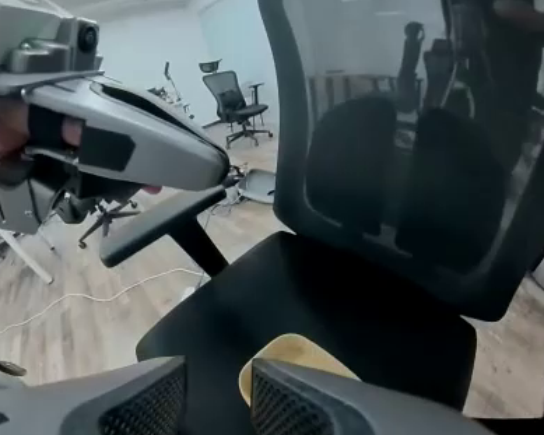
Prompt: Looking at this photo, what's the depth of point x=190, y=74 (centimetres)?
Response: About 358.8 cm

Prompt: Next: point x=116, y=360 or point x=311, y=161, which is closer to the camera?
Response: Point x=311, y=161

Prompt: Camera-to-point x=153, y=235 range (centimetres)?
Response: About 29.8 cm

